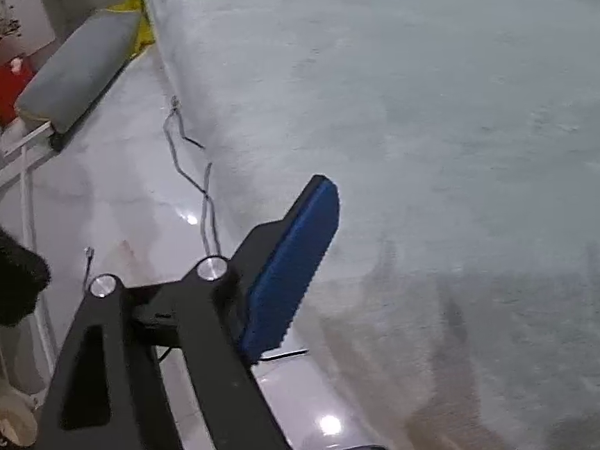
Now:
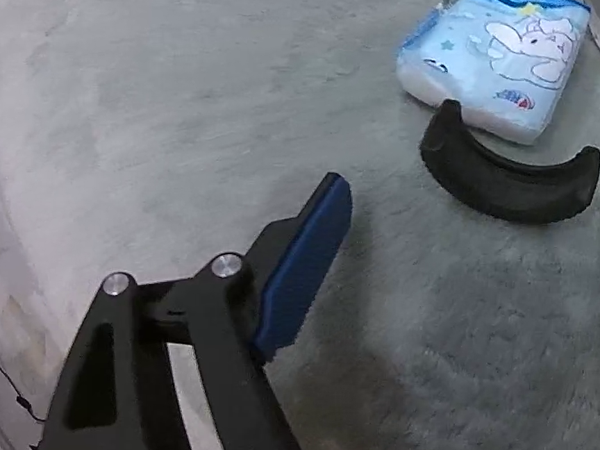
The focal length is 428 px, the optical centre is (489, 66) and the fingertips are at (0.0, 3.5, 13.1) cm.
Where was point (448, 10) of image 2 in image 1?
out of view
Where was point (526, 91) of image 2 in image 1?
out of view
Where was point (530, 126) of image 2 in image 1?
out of view
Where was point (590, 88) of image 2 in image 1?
out of view
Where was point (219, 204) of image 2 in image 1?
[503, 197]
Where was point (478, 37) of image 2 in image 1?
out of view
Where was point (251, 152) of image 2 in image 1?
[519, 167]
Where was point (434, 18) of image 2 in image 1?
out of view
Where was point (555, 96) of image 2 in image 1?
out of view
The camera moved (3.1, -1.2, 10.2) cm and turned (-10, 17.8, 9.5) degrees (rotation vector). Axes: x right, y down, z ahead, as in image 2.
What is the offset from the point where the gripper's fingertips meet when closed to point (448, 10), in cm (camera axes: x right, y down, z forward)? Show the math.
In image 1: out of view, so can't triangulate
Depth ~ 17.2 cm
Right of the camera = (x - centre x) * depth / focal length = (448 - 489) * 17.2 / 428 = -1.6 cm
Down from the camera = (y - centre y) * depth / focal length = (10 - 66) * 17.2 / 428 = -2.3 cm
From the fingertips = (right, down, depth) - fingertips = (-1.6, -2.3, 17.2) - (0.0, 3.5, 13.1) = (-1.6, -5.8, 4.1) cm
If I closed now, would that point be between the fingertips? no
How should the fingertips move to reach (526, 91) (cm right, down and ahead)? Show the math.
In image 1: out of view, so can't triangulate
Depth ~ 14.1 cm
Right of the camera = (x - centre x) * depth / focal length = (526 - 489) * 14.1 / 428 = 1.2 cm
Down from the camera = (y - centre y) * depth / focal length = (91 - 66) * 14.1 / 428 = 0.8 cm
From the fingertips = (right, down, depth) - fingertips = (1.2, 0.8, 14.1) - (0.0, 3.5, 13.1) = (1.2, -2.7, 1.0) cm
If I closed now, would that point be between the fingertips? no
